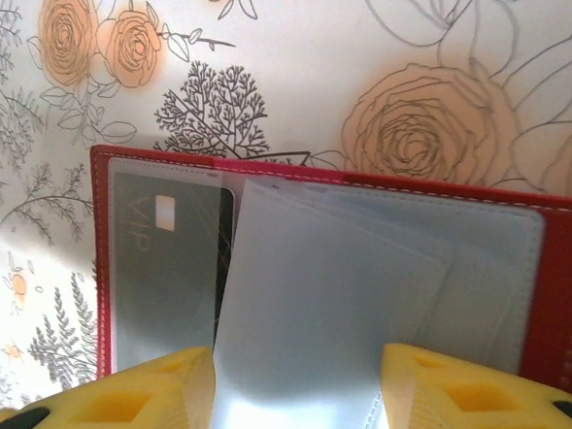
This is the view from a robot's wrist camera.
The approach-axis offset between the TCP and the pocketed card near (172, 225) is 4.0 cm.
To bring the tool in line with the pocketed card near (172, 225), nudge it left.
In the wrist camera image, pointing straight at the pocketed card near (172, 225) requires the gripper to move up.
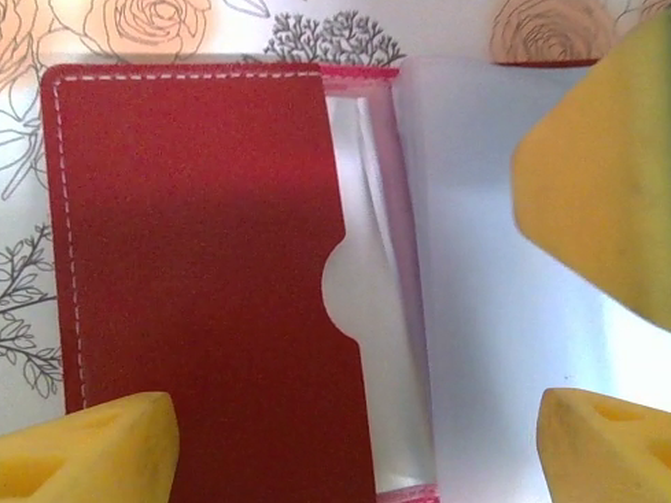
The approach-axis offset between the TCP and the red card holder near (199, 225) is 3.0 cm.
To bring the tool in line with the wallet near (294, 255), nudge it left.
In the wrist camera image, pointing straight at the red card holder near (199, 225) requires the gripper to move up.
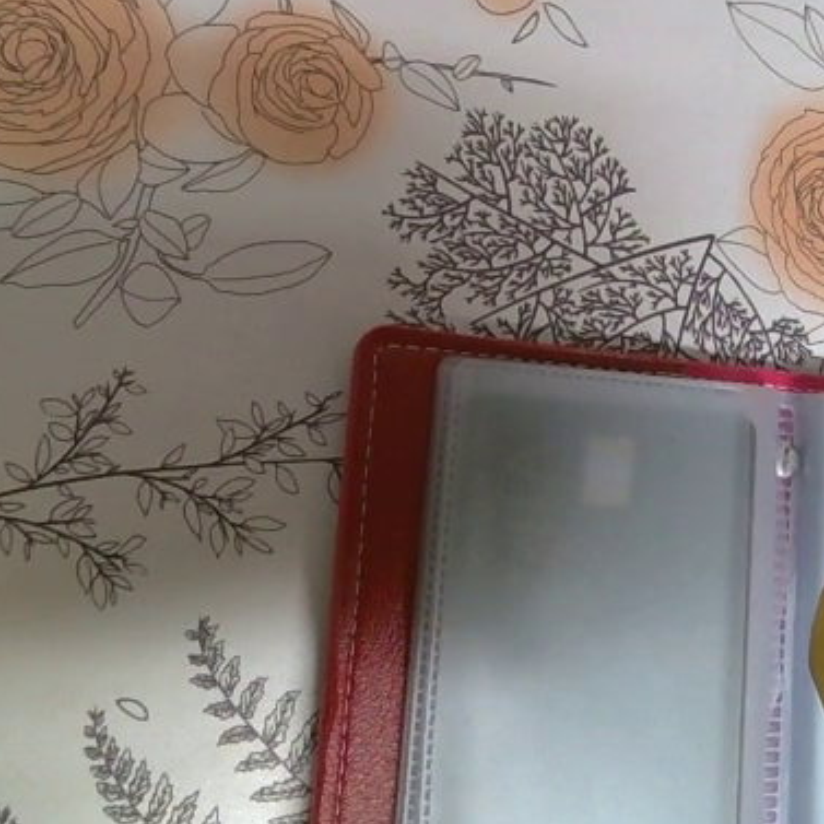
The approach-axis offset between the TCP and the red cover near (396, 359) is 5.1 cm.
